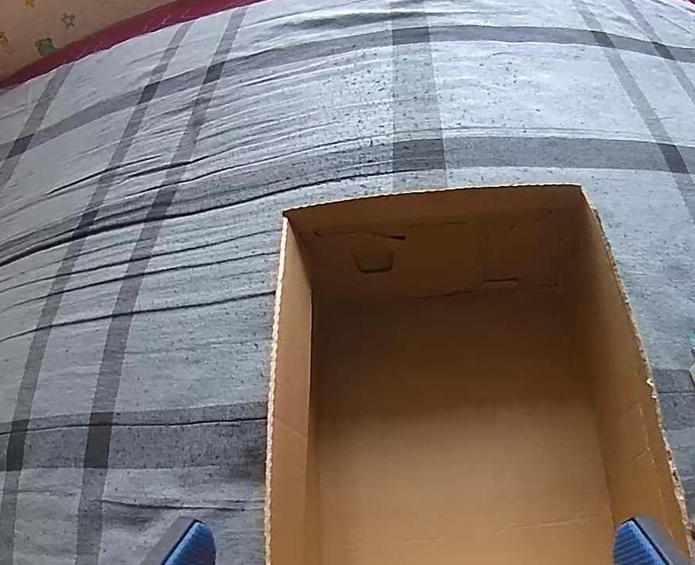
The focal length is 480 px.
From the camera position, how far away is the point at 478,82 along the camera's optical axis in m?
0.60

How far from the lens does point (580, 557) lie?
267 mm

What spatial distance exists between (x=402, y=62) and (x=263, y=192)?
298 millimetres

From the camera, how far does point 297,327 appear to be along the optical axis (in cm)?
31.9

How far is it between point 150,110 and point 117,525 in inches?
24.10

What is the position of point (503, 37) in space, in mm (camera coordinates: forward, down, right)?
(669, -400, 226)

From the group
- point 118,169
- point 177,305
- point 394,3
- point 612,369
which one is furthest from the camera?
point 394,3

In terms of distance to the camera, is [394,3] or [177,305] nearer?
[177,305]

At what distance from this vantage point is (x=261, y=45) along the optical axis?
0.74 meters

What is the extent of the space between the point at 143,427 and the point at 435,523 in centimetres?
26.6

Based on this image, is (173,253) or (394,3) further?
(394,3)

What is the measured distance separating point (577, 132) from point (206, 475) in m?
0.54

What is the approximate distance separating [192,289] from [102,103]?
53.2 centimetres

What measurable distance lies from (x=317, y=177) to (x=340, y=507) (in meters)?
0.35

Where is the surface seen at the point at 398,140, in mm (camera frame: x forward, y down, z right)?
(546, -167, 54)

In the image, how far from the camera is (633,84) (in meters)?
0.58

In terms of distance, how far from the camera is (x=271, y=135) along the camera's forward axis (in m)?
0.60

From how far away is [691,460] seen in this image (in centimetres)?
29.0

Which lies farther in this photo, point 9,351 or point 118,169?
point 118,169

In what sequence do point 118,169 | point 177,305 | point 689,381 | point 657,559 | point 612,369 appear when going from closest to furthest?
1. point 657,559
2. point 612,369
3. point 689,381
4. point 177,305
5. point 118,169

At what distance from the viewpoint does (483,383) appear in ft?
1.18

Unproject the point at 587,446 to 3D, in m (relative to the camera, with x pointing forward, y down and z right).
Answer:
(0.313, 0.118, 0.179)

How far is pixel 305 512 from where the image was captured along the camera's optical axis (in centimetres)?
27.4
